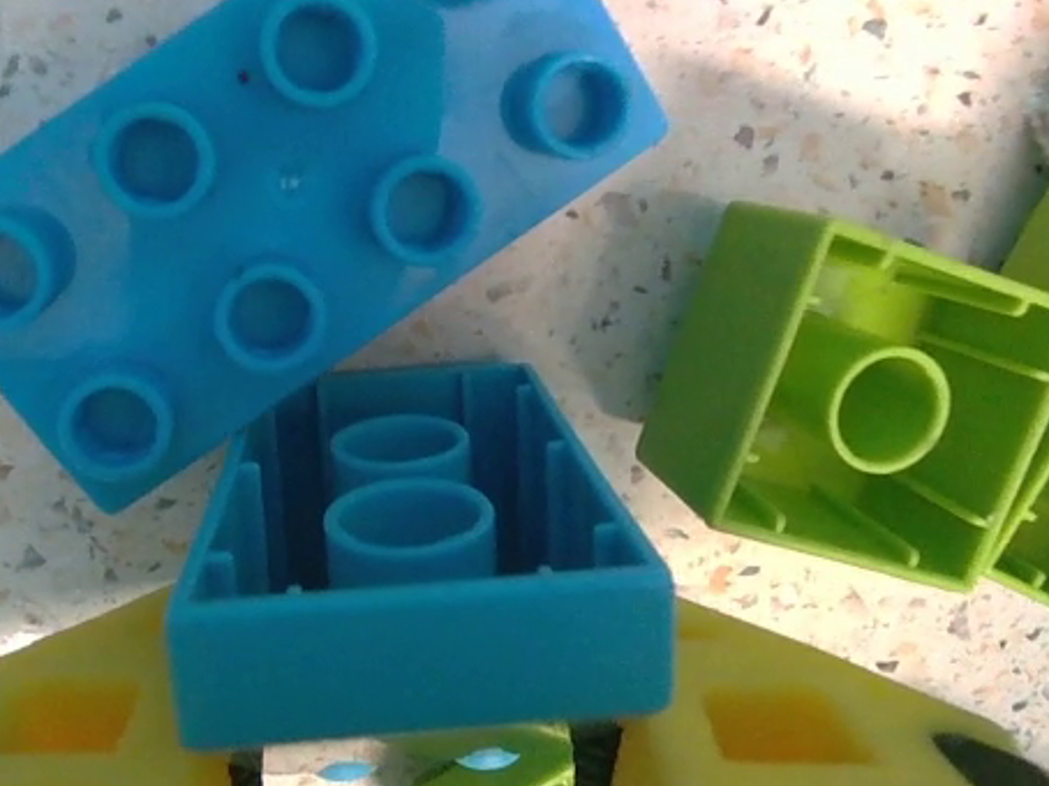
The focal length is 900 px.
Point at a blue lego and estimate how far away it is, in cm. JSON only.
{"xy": [366, 592], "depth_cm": 5.7}
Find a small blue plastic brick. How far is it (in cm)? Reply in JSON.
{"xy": [380, 112], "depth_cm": 7.8}
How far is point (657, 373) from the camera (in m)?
0.11
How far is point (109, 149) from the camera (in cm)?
7.2
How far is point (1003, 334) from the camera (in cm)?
9.3
